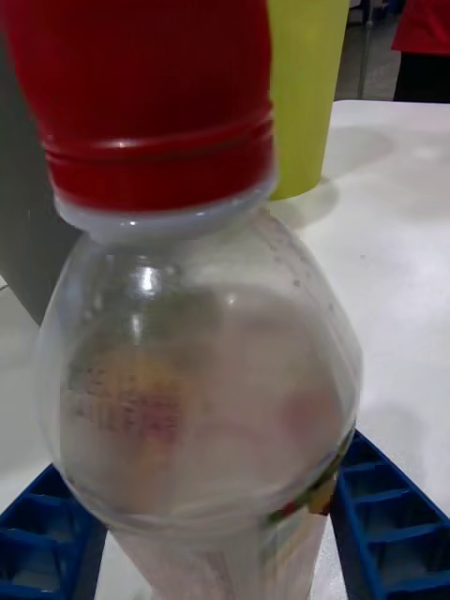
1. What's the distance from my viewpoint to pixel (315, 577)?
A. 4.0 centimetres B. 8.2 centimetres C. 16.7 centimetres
C. 16.7 centimetres
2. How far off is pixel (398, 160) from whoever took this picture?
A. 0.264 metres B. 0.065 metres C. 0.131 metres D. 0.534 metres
D. 0.534 metres
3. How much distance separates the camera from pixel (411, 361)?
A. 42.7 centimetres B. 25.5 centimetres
B. 25.5 centimetres
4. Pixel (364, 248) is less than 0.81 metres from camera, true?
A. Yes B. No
A. Yes
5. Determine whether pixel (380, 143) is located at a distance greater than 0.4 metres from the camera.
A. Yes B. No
A. Yes
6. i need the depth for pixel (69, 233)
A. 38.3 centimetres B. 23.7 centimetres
B. 23.7 centimetres
